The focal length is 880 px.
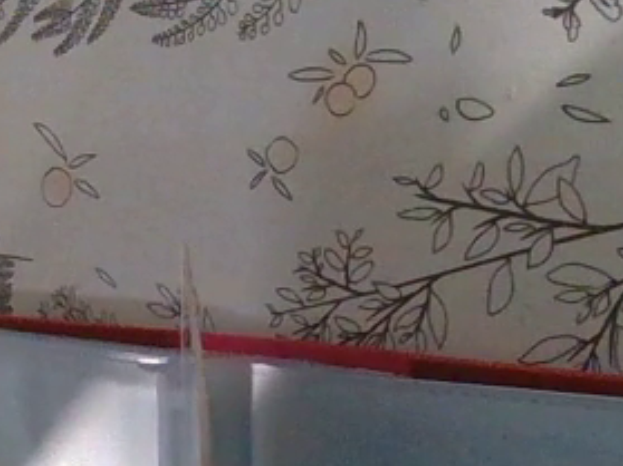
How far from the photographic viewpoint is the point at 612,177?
0.111 m

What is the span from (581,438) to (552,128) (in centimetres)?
3.8

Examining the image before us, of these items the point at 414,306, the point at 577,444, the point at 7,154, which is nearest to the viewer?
the point at 577,444

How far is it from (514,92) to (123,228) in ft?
0.236

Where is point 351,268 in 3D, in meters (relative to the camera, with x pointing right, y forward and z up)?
(0.006, 0.130, -0.005)

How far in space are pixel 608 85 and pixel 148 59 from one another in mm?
76

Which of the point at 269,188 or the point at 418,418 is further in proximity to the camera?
the point at 269,188

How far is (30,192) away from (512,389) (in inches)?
4.05

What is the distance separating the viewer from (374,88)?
0.420ft

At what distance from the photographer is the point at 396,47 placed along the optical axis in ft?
0.414

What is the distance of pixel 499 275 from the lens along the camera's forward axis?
0.118 meters

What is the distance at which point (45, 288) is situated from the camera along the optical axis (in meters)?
0.167

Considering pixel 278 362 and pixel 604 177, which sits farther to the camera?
pixel 278 362

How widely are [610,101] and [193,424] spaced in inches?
2.89

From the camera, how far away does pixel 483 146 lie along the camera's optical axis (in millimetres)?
119

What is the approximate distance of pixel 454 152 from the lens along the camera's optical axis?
0.399 ft

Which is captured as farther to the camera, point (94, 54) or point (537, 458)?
point (94, 54)

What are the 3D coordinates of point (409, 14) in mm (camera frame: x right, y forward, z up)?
(13, 125, 30)

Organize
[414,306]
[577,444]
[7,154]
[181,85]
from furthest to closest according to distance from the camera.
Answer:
[7,154]
[181,85]
[414,306]
[577,444]

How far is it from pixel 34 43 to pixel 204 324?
6.7 cm

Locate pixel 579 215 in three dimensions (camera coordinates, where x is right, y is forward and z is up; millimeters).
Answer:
(33, 113, 2)

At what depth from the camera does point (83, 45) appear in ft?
0.524

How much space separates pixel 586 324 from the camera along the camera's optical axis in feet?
0.369
